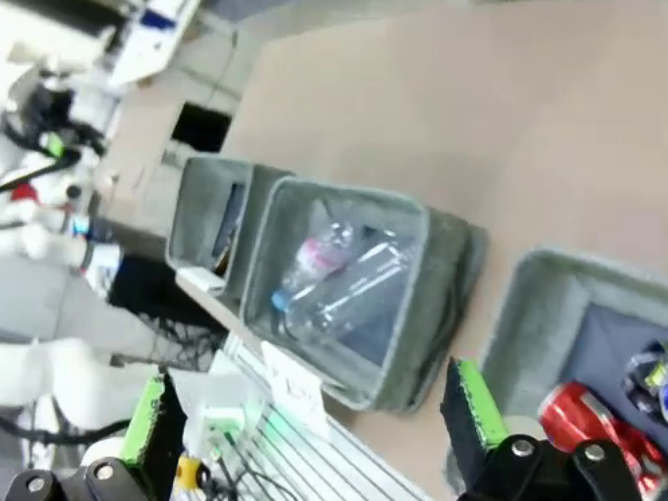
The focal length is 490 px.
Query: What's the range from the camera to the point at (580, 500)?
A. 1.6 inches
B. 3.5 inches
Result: B
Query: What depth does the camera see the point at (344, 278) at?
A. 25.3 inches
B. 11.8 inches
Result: A
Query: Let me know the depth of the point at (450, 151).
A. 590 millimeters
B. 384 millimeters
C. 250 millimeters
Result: A
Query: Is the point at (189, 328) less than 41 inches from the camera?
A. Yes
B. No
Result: B
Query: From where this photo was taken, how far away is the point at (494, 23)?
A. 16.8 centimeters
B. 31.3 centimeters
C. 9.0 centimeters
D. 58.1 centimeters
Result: D
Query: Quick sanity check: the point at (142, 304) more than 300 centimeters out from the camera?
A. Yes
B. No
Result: B
